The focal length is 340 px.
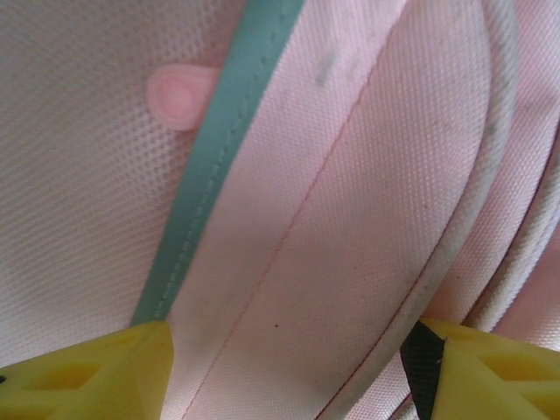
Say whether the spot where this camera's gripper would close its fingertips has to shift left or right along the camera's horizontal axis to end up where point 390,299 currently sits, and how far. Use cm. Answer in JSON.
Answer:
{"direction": "right", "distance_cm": 2.4}

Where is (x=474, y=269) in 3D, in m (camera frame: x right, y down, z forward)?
(0.046, 0.014, 0.082)

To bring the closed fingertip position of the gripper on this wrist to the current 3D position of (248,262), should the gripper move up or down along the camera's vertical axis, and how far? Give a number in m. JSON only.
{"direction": "up", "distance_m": 0.021}

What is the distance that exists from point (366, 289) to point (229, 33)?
64 millimetres

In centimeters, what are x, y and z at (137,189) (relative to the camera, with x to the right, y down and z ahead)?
(-3.5, -0.5, 8.2)

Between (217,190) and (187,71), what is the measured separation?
26 mm

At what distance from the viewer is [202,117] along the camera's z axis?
7.3 centimetres

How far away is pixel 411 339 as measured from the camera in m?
0.088

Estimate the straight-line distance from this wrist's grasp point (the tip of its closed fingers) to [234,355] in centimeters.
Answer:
1.7

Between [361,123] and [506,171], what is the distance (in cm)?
3.3

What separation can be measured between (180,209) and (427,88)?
2.37 inches

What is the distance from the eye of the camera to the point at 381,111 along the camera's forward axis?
0.071 m

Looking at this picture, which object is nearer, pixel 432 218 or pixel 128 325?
pixel 432 218

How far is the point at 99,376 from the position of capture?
6.4 cm

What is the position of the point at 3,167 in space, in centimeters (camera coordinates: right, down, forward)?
(-6.9, -1.1, 8.3)

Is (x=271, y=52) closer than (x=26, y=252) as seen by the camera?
Yes

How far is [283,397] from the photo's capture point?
0.097 m

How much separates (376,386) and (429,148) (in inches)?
2.72

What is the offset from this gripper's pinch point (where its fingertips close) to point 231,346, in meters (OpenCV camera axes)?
(-0.016, 0.004, 0.002)

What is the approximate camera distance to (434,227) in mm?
76

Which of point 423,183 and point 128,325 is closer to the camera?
point 423,183

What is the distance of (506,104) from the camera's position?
0.222 feet

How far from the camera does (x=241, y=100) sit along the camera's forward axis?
71 millimetres

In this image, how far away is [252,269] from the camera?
0.087m

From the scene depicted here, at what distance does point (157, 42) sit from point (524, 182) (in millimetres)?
85
